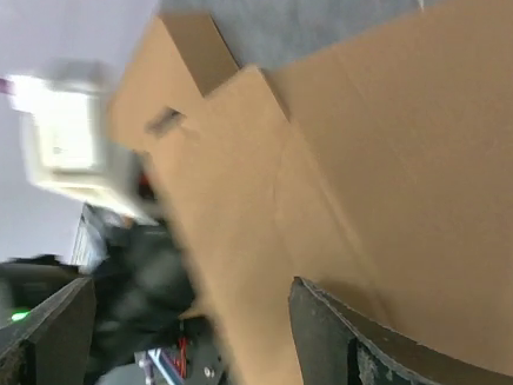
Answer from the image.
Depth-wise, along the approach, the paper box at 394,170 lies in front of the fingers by 30 mm.
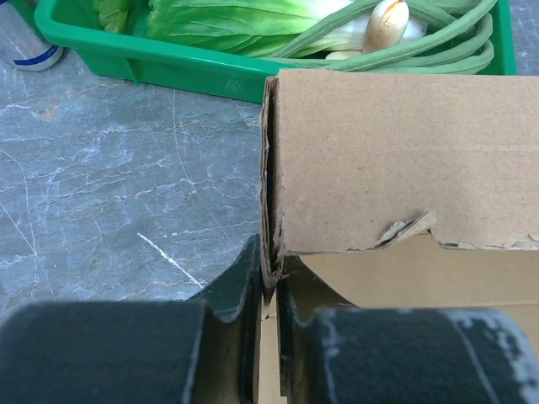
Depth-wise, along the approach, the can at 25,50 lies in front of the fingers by 188 mm.
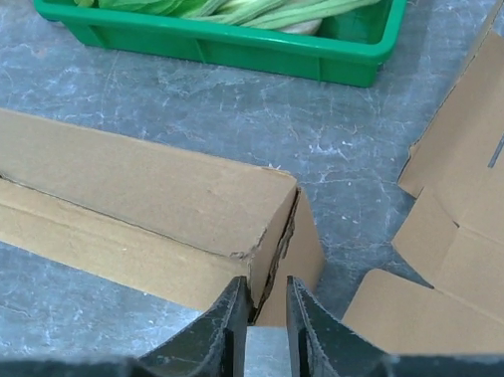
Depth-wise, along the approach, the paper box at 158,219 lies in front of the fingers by 25 mm.
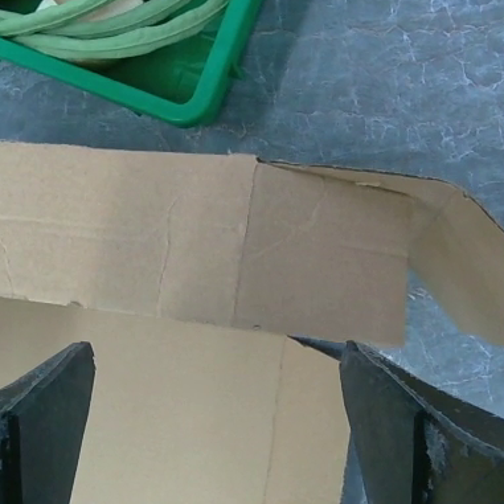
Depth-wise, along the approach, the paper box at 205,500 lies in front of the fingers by 39 mm.
